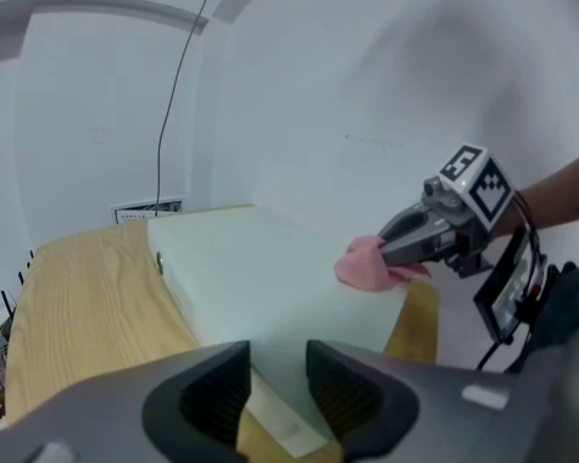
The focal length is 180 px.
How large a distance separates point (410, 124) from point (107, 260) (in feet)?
2.005

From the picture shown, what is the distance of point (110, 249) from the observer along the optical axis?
245 millimetres

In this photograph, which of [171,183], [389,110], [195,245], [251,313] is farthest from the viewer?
[171,183]

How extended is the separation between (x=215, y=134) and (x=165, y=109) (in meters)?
0.230

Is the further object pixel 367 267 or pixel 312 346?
pixel 367 267

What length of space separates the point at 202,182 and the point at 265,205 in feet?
1.226

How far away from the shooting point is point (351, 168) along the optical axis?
41.4cm

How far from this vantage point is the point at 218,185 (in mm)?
766

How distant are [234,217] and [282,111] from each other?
15.49 inches

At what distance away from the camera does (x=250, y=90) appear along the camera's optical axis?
1.835 ft

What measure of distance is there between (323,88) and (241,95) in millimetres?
335

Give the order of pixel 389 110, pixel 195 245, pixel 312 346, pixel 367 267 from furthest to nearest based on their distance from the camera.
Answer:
pixel 389 110 → pixel 367 267 → pixel 195 245 → pixel 312 346

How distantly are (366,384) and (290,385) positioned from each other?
0.058m

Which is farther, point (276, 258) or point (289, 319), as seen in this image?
point (276, 258)

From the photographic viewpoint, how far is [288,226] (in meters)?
0.313

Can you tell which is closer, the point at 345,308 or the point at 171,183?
the point at 345,308

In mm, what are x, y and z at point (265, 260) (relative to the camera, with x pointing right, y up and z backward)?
(-23, -27, -168)

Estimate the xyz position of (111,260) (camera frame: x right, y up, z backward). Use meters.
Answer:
(-0.288, -0.040, -0.221)

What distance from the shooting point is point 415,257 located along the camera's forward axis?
7.87 inches

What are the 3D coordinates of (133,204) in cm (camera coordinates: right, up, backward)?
(-61.8, 12.5, -59.3)

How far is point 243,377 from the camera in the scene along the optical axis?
80 mm

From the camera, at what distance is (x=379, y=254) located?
215mm

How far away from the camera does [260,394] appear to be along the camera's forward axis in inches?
3.42
